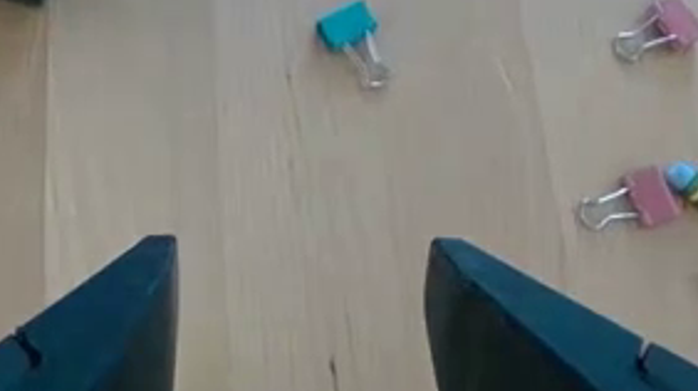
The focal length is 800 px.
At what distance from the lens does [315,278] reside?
214mm

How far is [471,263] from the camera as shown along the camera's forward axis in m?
0.098

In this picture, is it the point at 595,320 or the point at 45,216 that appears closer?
the point at 595,320

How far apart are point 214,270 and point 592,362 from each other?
14.7cm

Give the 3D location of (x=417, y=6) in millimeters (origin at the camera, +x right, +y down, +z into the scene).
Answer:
(19, -57, 242)

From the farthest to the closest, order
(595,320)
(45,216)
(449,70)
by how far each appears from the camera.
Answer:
1. (449,70)
2. (45,216)
3. (595,320)

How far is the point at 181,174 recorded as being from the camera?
0.214m

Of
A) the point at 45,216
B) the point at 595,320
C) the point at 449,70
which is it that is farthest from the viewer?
the point at 449,70

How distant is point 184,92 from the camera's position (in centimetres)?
22.0

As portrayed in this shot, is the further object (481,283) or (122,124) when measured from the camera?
(122,124)

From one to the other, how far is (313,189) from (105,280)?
13.5cm

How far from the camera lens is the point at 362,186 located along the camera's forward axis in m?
0.223

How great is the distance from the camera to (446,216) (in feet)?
0.740

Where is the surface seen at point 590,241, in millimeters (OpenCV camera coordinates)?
(64, 12, 231)

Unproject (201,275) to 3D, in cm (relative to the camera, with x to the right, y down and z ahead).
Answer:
(-3.9, 2.1, 20.8)

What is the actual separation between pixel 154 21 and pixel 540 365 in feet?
0.585

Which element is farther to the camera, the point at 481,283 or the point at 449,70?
the point at 449,70

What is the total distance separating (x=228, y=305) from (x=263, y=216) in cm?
2.5

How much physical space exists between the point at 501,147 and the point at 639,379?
0.167 metres

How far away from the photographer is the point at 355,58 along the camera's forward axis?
23.3cm

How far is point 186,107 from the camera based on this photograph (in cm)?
22.0

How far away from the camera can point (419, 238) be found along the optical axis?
0.222 m
